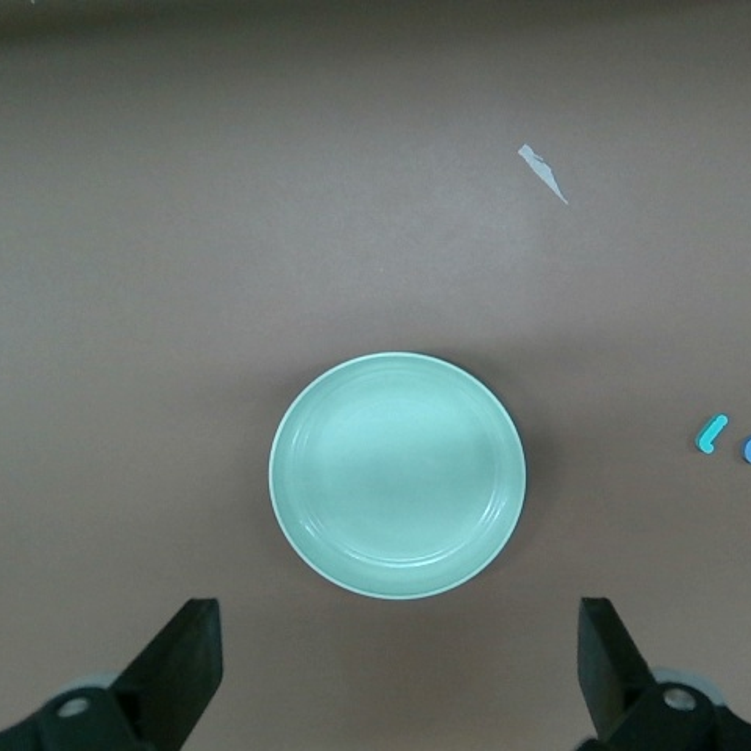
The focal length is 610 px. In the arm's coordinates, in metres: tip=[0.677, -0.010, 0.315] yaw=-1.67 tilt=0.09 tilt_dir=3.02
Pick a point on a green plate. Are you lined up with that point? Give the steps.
Green plate: pixel (398, 462)
Where the gripper would land: (427, 390)
Gap right in the image: about -0.024 m
Gap up in the image: about -0.060 m
Image right, in the arm's axes = (cos(yaw), sin(yaw)) = (cos(-1.67), sin(-1.67)) = (-0.099, -0.995)
Image up, in the arm's axes = (-sin(yaw), cos(yaw)) = (0.995, -0.099)
Move = gap right * image right + gap up * image up = -0.024 * (-0.099, -0.995) + (-0.060) * (0.995, -0.099) = (-0.057, 0.030) m
Goal = tip + move = (0.677, -0.010) + (-0.057, 0.030) = (0.620, 0.020) m
Length of the move = sqrt((-0.057)^2 + 0.030^2) = 0.064 m
Lined up (within 0.02 m)? 0.064 >= 0.02, so no
